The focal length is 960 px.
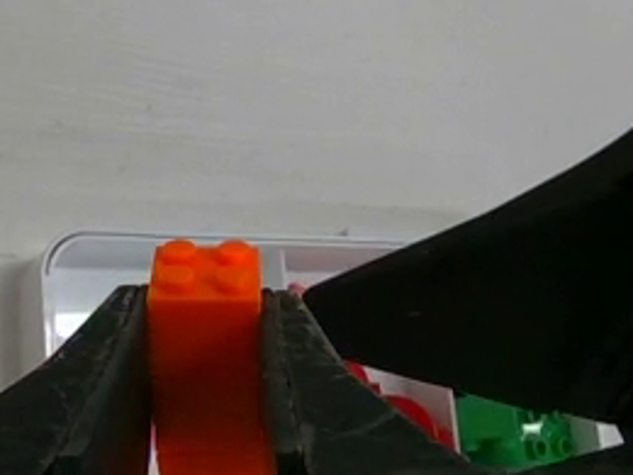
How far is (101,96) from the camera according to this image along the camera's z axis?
16.76 inches

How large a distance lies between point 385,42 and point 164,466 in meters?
0.410

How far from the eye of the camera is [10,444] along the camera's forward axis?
8.4cm

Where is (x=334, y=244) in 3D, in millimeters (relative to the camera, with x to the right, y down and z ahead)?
(8, 3, 441)

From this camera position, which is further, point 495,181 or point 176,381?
point 495,181

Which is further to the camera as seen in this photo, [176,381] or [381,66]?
[381,66]

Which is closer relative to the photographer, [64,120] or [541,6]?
[64,120]

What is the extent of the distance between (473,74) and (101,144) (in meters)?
0.232

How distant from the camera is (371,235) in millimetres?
484

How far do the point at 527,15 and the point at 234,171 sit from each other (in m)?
0.237

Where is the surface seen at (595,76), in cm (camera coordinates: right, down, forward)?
(17.2, -10.0, 60.2)

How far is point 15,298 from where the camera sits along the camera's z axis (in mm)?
384

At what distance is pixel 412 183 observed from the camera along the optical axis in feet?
1.660

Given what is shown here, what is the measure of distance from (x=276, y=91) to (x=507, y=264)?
301 mm

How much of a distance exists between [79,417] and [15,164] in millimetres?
326

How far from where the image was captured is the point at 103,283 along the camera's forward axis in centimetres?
39.9

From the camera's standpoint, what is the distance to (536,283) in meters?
0.195

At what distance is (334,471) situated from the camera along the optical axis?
0.258ft

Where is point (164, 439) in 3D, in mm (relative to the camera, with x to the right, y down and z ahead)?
(-22, 29, 139)

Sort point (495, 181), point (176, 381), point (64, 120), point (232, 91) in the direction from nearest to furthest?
point (176, 381) < point (64, 120) < point (232, 91) < point (495, 181)

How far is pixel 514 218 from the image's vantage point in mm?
190

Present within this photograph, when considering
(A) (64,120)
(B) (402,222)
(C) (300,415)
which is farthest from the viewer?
(B) (402,222)
